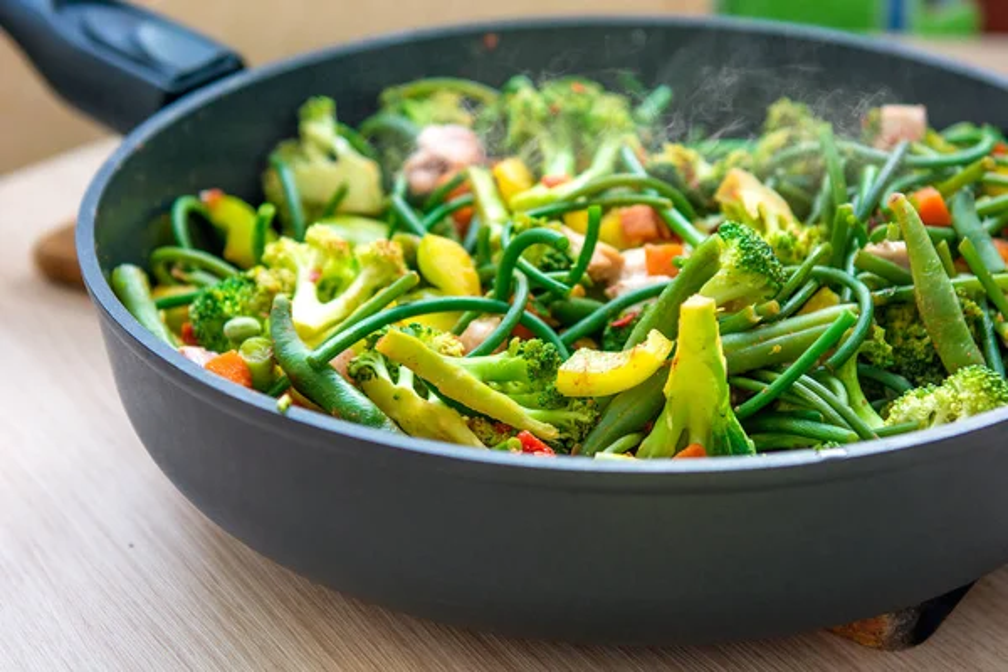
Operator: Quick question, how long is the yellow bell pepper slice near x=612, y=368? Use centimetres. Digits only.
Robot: 3.0
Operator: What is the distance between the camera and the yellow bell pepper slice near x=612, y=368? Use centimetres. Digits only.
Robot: 46.2
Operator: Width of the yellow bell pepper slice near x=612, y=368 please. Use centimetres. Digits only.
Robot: 1.0
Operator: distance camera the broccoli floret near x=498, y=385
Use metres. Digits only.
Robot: 0.485
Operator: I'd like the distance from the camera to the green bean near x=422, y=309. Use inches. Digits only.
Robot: 19.6
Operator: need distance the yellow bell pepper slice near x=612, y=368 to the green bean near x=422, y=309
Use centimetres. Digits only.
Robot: 6.3
